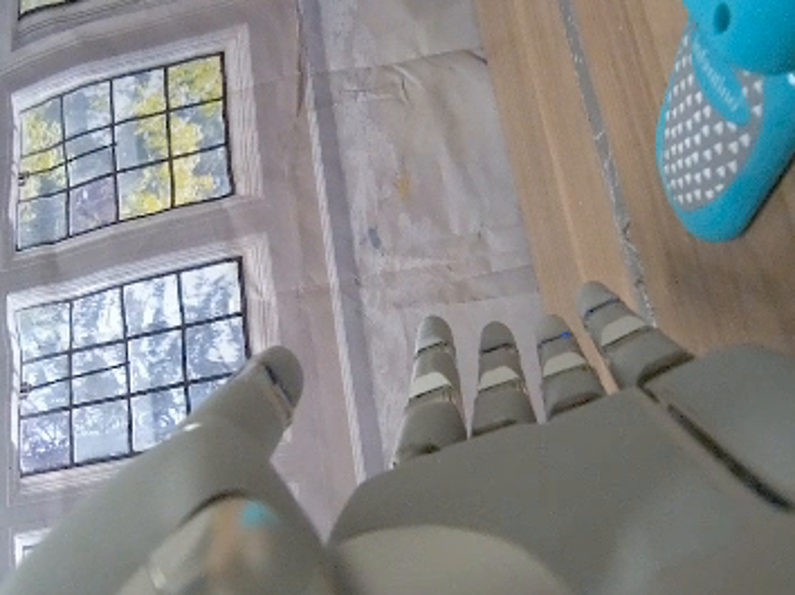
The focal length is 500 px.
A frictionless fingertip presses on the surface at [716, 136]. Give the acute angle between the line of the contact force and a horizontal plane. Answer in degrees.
86
